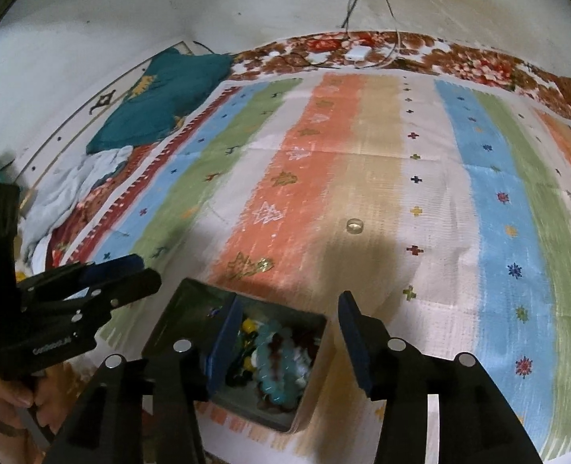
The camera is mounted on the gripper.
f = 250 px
[request] Is the point at pixel x=191, y=310 more remote from the camera than the teal pillow at pixel x=163, y=96?
[reply] No
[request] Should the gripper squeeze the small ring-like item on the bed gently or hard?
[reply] Gently
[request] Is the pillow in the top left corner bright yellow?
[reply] No, it's teal.
[request] Which is nearer to us in this shot, the striped cloth at pixel x=494, y=219 or pixel x=178, y=106?
[reply] The striped cloth at pixel x=494, y=219 is closest.
[request] 13 inches — is the point at pixel x=314, y=382 closer than that to the camera?
[reply] Yes
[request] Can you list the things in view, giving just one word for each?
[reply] Gripper, container, beads, ring, bedspread, pillow
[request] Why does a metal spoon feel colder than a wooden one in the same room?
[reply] Metal conducts heat away from your hand faster than wood does.
